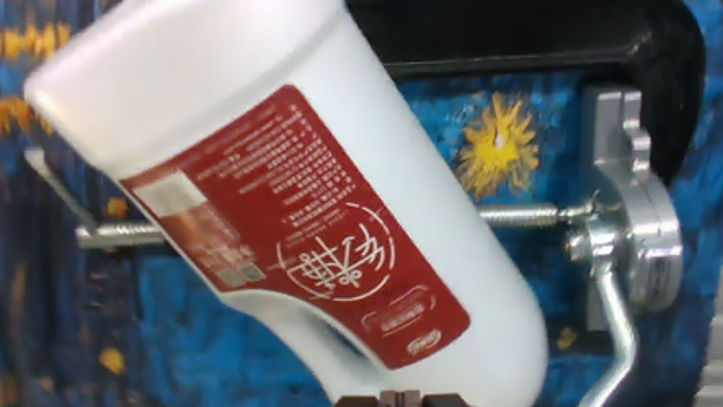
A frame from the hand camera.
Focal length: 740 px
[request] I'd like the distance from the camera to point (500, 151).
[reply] Approx. 0.401 m
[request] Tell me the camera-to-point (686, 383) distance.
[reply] Approx. 0.466 m
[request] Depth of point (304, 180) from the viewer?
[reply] Approx. 0.277 m
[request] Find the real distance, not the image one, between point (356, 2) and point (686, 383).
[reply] Approx. 0.320 m
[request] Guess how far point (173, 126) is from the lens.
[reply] Approx. 0.271 m
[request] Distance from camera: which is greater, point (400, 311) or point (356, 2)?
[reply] Point (356, 2)
